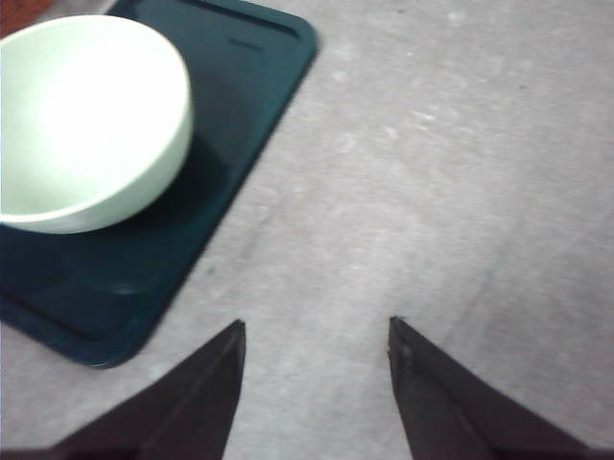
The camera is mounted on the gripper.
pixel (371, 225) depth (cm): 25.6
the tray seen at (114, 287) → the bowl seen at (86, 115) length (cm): 11.1
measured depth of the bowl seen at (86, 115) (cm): 27.1
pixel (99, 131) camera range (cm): 27.4
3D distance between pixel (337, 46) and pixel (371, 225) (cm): 14.5
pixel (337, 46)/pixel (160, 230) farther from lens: pixel (337, 46)
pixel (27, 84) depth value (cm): 25.0
